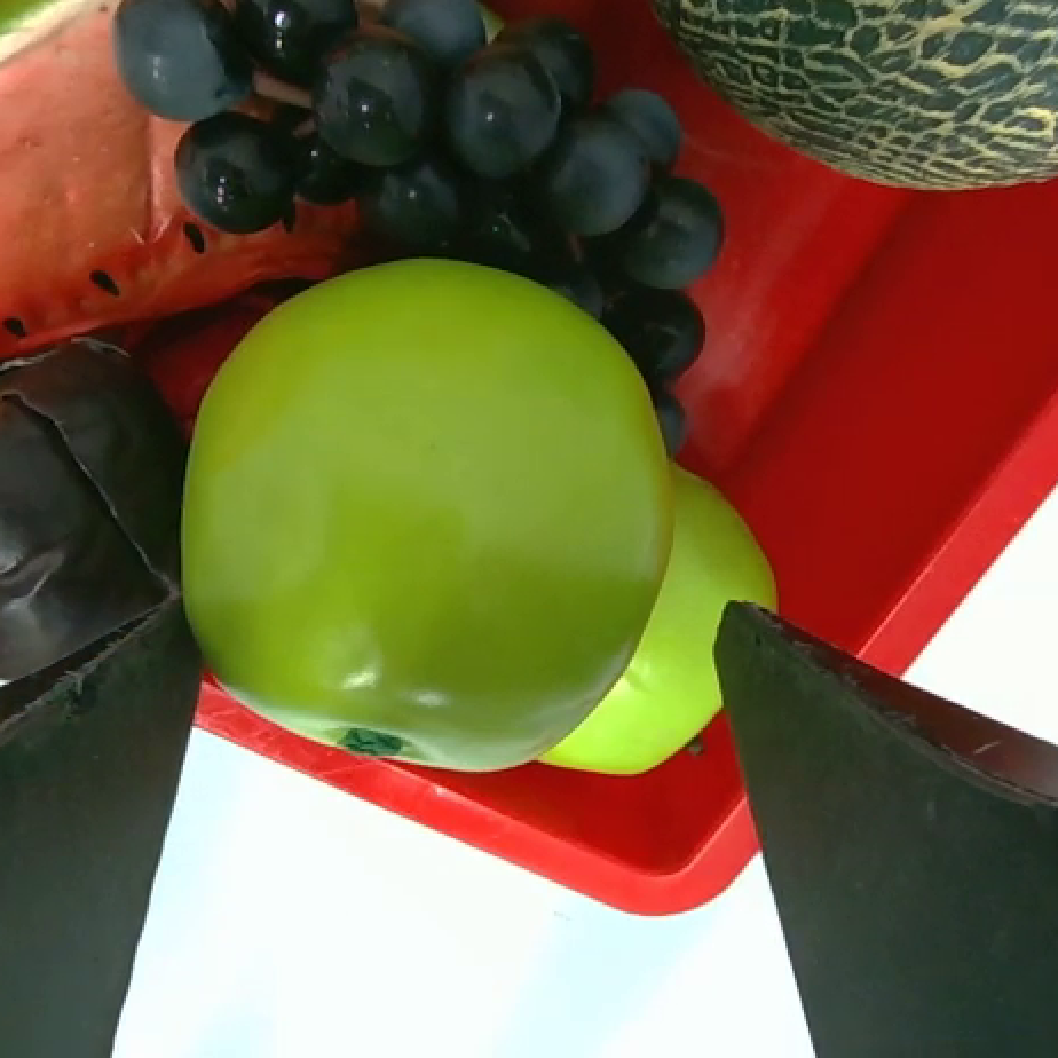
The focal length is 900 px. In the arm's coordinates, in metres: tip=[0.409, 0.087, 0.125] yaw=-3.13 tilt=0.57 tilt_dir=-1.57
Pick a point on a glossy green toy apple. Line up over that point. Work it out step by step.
Glossy green toy apple: pixel (427, 525)
Spot straight below the gripper: (458, 615)
Gap right in the picture ~ -0.004 m
Gap up in the picture ~ 0.026 m
Picture right, in the arm's axes = (cos(yaw), sin(yaw)) = (cos(-3.13), sin(-3.13)) = (-1.000, -0.012)
Picture up, in the arm's axes = (-sin(yaw), cos(yaw)) = (0.012, -1.000)
Move = gap right * picture right + gap up * picture up = -0.004 * (-1.000, -0.012) + 0.026 * (0.012, -1.000) = (0.004, -0.026) m
Target = tip + move = (0.409, 0.087) + (0.004, -0.026) = (0.413, 0.061) m
Distance to move = sqrt(0.004**2 + (-0.026)**2) = 0.026 m
Lined up to begin with (within 0.02 m)? 0.026 >= 0.02, so no
